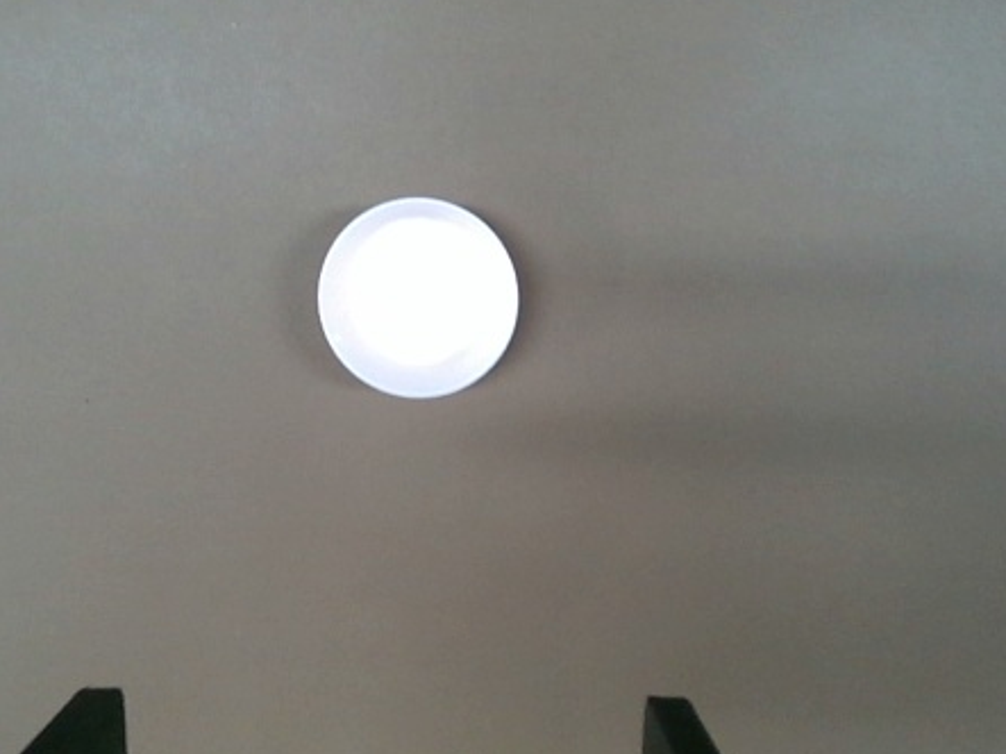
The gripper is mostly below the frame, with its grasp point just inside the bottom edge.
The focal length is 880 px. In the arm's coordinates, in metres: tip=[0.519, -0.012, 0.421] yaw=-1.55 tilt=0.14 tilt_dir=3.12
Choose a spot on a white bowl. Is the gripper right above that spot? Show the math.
White bowl: at (416, 298)
Going straight down, the gripper lands at: (428, 362)
Gap right in the image ≈ -0.007 m
Gap up in the image ≈ 0.041 m
Image right, in the arm's axes = (cos(yaw), sin(yaw)) = (cos(-1.55), sin(-1.55)) = (0.021, -1.000)
Image up, in the arm's axes = (-sin(yaw), cos(yaw)) = (1.000, 0.021)
Move = gap right × image right + gap up × image up = -0.007 × (0.021, -1.000) + 0.041 × (1.000, 0.021) = (0.041, 0.008) m
Goal = tip + move = (0.519, -0.012) + (0.041, 0.008) = (0.560, -0.004) m
Length of the move = √(0.041² + 0.008²) = 0.042 m
Lined up (within 0.02 m)? 0.042 ≥ 0.02, so no
